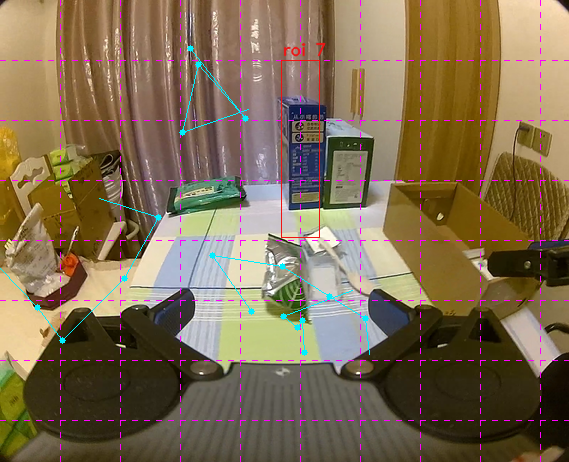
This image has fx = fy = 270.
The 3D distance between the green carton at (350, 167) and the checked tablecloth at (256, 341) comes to 479mm.
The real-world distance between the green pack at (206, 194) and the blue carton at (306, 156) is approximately 282mm.
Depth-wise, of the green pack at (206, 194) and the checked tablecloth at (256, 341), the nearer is the checked tablecloth.
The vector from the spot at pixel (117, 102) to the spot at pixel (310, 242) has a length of 1498mm.
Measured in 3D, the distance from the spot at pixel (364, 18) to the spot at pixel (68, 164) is 1578mm.
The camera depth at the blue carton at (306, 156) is 635mm.
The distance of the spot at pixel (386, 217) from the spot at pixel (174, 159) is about 1374mm.
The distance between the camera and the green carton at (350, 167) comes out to 654mm.
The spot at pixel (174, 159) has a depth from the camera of 1525mm.
